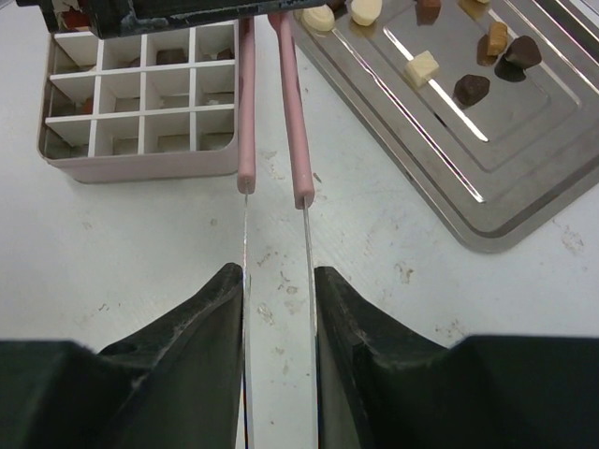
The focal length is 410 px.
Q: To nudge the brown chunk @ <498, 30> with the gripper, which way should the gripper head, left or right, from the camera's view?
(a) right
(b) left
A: (a)
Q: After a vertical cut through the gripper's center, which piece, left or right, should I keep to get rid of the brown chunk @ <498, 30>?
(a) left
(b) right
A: (a)
